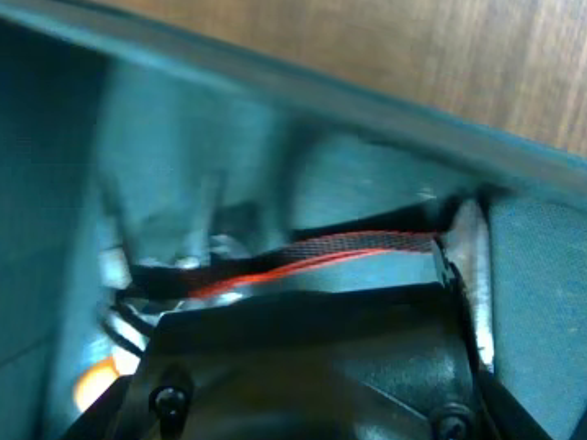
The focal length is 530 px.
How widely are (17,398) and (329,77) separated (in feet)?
0.526

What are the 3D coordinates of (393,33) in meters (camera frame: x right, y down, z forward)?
(0.028, -0.053, 0.148)

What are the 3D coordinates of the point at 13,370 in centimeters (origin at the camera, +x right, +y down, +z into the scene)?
(-9.9, 5.3, 19.1)

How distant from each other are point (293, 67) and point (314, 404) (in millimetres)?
110

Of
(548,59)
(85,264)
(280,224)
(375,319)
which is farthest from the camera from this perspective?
(85,264)

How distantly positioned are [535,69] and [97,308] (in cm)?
16.5

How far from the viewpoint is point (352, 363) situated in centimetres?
7.6

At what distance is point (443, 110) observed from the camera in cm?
14.9

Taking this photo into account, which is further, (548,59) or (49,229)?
(49,229)

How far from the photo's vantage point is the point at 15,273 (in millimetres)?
174

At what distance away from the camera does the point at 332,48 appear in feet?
0.504

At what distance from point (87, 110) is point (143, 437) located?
12.8cm

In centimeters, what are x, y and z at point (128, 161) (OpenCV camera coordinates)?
(-5.5, -2.0, 17.9)

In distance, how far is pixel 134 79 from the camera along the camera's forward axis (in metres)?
0.172

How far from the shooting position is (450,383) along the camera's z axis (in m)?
0.075

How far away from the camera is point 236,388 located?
7.2 centimetres

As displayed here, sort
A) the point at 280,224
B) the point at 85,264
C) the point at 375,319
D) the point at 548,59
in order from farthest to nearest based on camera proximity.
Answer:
1. the point at 85,264
2. the point at 280,224
3. the point at 548,59
4. the point at 375,319

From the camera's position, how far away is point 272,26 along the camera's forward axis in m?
0.157

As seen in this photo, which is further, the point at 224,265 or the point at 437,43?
the point at 224,265

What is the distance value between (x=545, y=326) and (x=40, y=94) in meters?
0.160

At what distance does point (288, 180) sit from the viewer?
167mm

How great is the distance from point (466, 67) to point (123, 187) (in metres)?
0.116

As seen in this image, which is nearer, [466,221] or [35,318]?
[466,221]
